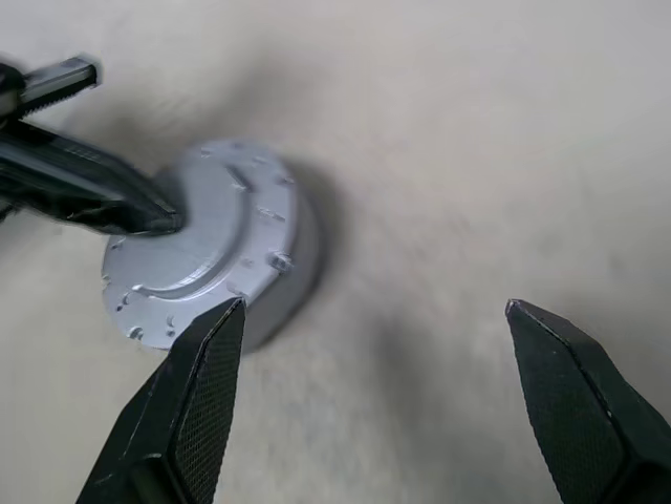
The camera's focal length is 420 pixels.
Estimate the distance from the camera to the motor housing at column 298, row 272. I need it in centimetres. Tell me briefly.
14.5cm, roughly.
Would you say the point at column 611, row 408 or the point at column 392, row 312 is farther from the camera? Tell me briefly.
the point at column 392, row 312
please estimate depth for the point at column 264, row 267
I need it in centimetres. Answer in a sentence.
The depth is 13.5cm.
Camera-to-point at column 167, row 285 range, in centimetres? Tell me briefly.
Roughly 13.6cm from the viewpoint.
